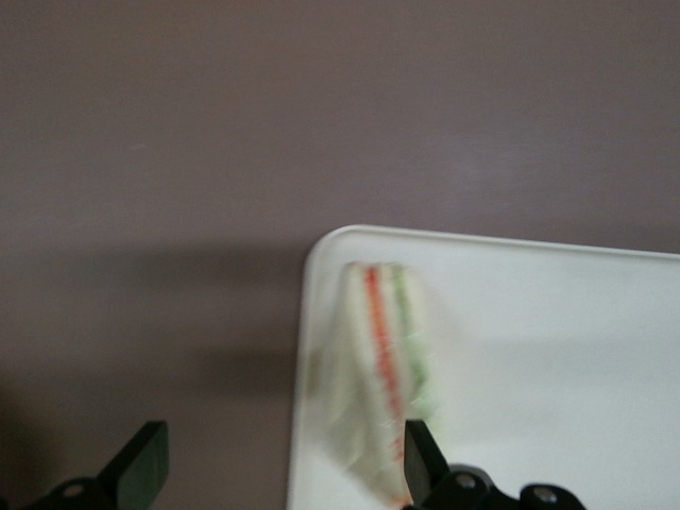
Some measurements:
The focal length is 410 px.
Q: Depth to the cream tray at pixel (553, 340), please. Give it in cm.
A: 30.3
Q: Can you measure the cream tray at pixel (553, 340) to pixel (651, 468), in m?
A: 0.126
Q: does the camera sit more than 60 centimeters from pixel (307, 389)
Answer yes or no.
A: no
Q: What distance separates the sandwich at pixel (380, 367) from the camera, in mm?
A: 287
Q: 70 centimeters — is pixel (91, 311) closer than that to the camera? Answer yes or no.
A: yes
